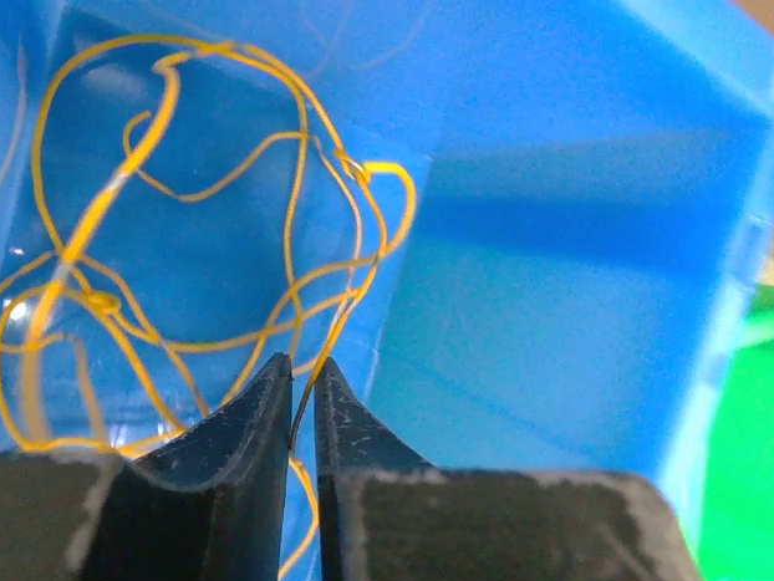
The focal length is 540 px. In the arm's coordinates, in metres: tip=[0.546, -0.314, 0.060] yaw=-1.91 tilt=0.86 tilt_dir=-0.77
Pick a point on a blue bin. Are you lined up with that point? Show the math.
Blue bin: at (592, 123)
Spot straight below the gripper: (263, 342)
Offset right in the image ≈ 0.057 m
Offset up in the image ≈ 0.064 m
Image right, in the arm's axes = (cos(yaw), sin(yaw)) = (cos(-1.91), sin(-1.91)) = (-0.333, -0.943)
Image up, in the arm's axes = (-sin(yaw), cos(yaw)) = (0.943, -0.333)
Move = offset right · image right + offset up · image up = 0.057 · (-0.333, -0.943) + 0.064 · (0.943, -0.333) = (0.041, -0.075) m
New position = tip + move = (0.546, -0.314) + (0.041, -0.075) = (0.587, -0.389) m
Length of the move = √(0.041² + (-0.075)²) = 0.085 m
Lined up (within 0.02 m)? 0.085 ≥ 0.02, so no
